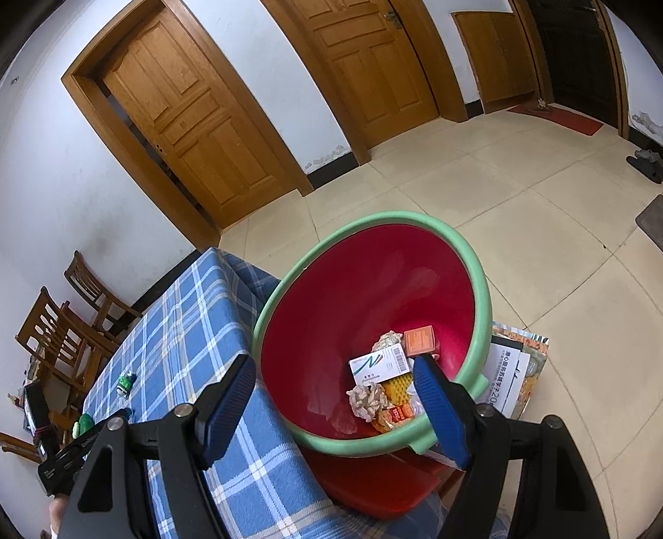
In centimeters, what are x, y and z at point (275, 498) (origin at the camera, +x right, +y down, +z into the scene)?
(-3.7, 14.6, 11.9)

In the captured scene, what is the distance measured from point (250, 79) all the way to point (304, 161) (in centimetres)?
68.0

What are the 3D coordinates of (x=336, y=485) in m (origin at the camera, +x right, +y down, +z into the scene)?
(0.004, 0.179, 0.164)

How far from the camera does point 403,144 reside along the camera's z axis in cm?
169.6

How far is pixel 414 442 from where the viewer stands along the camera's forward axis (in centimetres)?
15.1

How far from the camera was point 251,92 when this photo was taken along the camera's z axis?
1.273 m

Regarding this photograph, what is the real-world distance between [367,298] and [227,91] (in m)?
1.770

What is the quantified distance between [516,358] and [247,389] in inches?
16.10

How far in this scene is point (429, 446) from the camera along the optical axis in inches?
5.84

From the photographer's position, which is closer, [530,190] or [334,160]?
[530,190]

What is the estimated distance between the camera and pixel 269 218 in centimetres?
182.2

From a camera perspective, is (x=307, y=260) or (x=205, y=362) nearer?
(x=205, y=362)

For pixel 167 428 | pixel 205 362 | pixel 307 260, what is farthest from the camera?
pixel 307 260

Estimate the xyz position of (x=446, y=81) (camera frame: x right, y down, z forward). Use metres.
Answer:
(0.839, -1.414, 1.437)

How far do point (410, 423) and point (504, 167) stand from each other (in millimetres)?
1397

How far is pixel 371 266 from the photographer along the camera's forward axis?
342mm

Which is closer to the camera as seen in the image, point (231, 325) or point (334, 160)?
point (231, 325)

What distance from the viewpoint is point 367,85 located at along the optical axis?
1573 millimetres

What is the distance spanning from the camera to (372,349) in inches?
17.35

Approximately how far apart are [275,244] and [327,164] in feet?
2.160

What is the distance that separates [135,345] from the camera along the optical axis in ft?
1.224

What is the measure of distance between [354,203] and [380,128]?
85.2cm

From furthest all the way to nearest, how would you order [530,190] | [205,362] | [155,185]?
[155,185] → [530,190] → [205,362]
